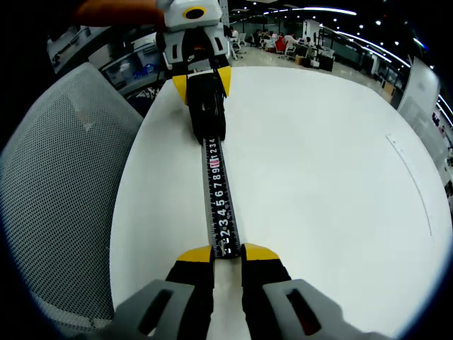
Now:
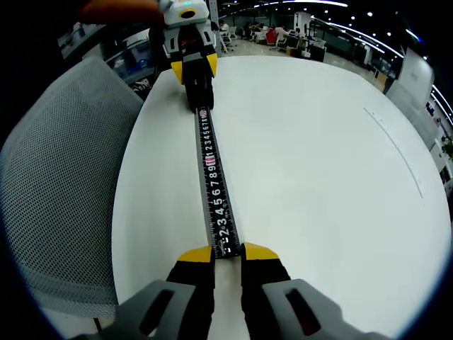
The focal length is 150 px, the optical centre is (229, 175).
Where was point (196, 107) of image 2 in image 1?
[203, 138]
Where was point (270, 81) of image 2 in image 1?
[290, 101]
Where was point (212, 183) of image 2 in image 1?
moved
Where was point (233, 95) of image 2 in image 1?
[248, 119]
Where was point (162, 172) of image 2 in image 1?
[162, 227]
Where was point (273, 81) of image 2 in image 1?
[292, 100]
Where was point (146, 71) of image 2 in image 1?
[152, 77]
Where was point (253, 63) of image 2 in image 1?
[267, 76]
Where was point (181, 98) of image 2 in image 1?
[186, 119]
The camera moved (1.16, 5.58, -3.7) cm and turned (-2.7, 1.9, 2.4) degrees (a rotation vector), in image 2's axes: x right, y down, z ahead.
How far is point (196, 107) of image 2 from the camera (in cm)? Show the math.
In image 1: (203, 138)
Lens distortion: too large to triangulate
Depth by eye ≈ 23.4 cm
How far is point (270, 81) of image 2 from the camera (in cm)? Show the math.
In image 1: (290, 101)
Lens distortion: too large to triangulate
Depth by eye ≈ 30.8 cm
